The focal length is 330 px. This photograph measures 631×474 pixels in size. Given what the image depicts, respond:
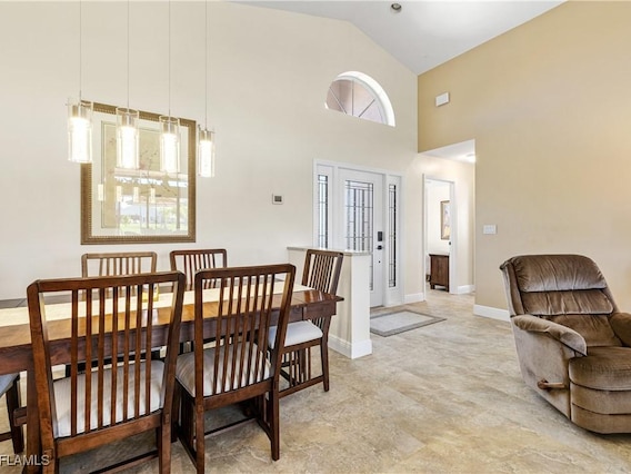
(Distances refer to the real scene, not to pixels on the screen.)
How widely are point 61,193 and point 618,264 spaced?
210 inches

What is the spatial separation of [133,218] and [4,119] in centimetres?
118

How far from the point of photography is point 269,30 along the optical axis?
3.98 metres

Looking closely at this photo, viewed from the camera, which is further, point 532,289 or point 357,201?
point 357,201

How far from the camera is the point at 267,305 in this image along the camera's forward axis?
6.01 feet

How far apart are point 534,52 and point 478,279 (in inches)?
114

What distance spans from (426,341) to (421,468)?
6.55ft

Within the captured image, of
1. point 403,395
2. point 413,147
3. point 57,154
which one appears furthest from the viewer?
point 413,147

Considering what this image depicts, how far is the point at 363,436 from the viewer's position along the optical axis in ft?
6.26

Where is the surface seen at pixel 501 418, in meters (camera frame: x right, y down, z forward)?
(1.17, 1.14, 2.05)

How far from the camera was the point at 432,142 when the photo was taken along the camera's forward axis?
5117 mm

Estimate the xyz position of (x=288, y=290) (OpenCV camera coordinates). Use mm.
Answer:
(-132, 267, 1658)

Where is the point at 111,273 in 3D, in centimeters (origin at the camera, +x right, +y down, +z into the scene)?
(-179, 32, 302)

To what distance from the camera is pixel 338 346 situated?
325 cm

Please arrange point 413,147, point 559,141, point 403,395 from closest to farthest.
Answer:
point 403,395, point 559,141, point 413,147

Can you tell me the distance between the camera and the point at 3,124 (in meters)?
2.79

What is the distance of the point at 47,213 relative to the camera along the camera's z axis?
292cm

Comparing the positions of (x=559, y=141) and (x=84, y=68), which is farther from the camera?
(x=559, y=141)

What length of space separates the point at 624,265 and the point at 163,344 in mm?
4185

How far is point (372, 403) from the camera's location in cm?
227

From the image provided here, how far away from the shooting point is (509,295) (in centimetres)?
246

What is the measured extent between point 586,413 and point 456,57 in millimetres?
4649

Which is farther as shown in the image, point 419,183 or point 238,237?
point 419,183
